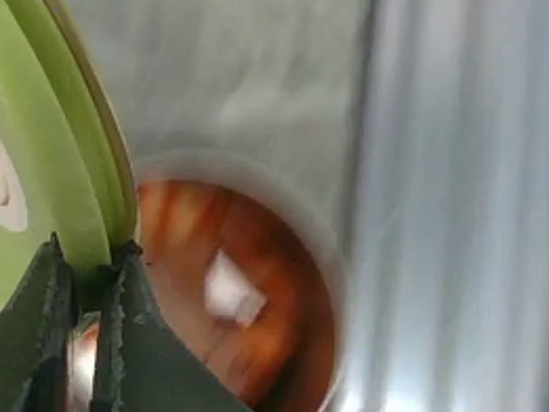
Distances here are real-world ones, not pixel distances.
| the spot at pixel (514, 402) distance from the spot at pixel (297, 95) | 16.6 cm |
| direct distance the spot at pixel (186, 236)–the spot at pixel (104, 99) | 20.8 cm |
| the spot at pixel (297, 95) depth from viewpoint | 38.5 cm |
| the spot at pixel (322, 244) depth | 38.0 cm |
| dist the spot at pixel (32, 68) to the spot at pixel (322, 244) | 27.4 cm |
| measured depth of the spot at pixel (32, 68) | 11.4 cm |
